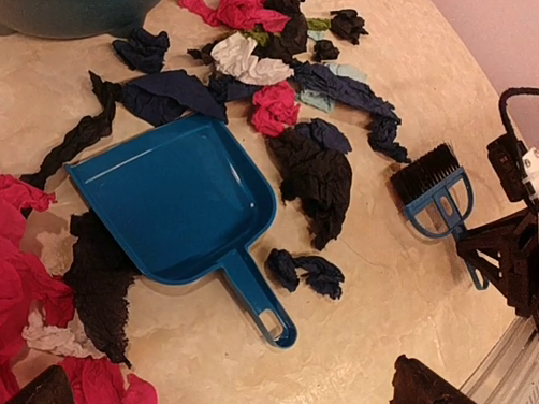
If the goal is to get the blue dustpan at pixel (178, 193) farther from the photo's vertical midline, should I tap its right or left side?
right
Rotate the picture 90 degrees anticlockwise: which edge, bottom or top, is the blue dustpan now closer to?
bottom
